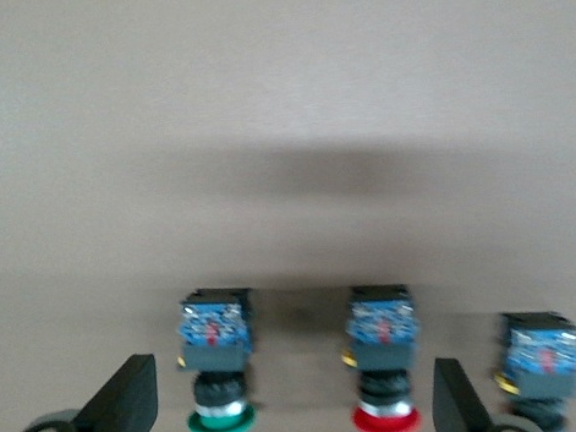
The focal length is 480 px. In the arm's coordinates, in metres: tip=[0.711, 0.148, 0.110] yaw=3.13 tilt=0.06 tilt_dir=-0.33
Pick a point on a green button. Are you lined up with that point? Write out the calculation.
Green button: at (219, 365)
Where the gripper would land: (321, 280)
Error right in the image ≈ -0.055 m
Error up in the image ≈ -0.041 m
Image right, in the arm's axes = (cos(yaw), sin(yaw)) = (cos(3.13), sin(3.13)) = (-1.000, 0.012)
Image up, in the arm's axes = (-sin(yaw), cos(yaw)) = (-0.012, -1.000)
Move = error right × image right + error up × image up = -0.055 × (-1.000, 0.012) + (-0.041) × (-0.012, -1.000) = (0.055, 0.040) m
Target = tip + move = (0.711, 0.148) + (0.055, 0.040) = (0.766, 0.188) m
Length of the move = √(0.055² + 0.040²) = 0.068 m
Lined up (within 0.02 m)? 0.068 ≥ 0.02, so no
